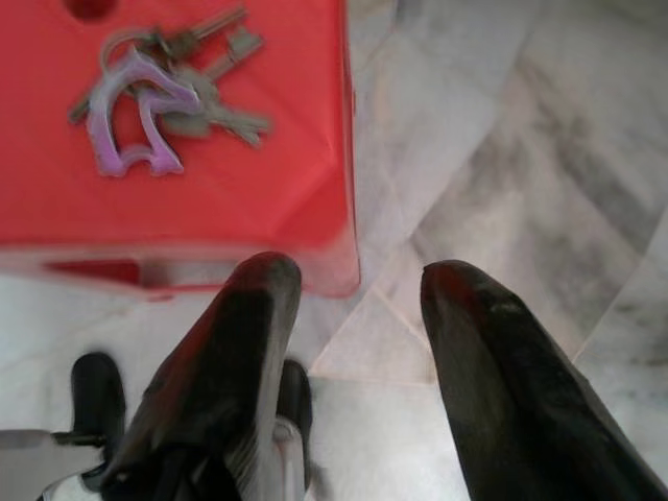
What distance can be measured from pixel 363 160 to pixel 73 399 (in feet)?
1.781

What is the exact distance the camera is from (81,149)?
8.00 inches

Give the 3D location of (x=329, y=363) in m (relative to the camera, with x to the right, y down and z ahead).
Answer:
(-0.005, 0.171, 0.618)

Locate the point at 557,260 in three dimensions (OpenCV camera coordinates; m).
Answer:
(0.343, 0.020, 0.637)

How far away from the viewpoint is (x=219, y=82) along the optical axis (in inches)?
8.03

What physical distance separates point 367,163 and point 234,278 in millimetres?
555

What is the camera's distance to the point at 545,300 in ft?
2.077

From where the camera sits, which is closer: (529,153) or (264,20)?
(264,20)

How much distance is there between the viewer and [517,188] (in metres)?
0.643

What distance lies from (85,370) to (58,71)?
1.720ft

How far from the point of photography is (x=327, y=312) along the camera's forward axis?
62.2 cm

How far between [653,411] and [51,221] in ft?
2.601

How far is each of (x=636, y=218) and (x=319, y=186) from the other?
0.644 metres

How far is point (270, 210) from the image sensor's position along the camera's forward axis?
7.97 inches

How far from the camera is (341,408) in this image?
61.5 centimetres

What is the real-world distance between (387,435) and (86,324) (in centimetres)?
47.3

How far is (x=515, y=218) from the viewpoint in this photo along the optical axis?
2.098 ft

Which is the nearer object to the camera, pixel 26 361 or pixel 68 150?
pixel 68 150

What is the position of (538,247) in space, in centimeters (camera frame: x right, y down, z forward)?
(31.3, 0.1, 63.7)

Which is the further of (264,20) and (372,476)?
(372,476)

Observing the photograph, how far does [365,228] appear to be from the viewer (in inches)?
24.96
